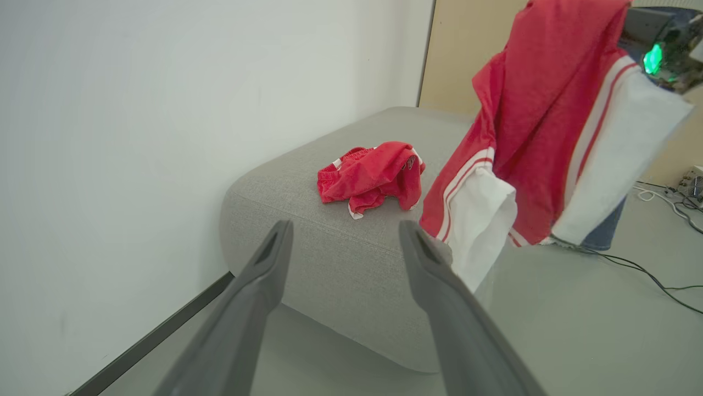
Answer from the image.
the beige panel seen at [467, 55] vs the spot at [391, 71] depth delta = 20.4 cm
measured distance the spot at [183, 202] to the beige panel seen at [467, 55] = 153.2 cm
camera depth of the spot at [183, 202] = 53.7 cm
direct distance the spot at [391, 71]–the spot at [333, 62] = 50.2 cm
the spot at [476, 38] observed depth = 138.2 cm
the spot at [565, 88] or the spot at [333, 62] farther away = The spot at [333, 62]
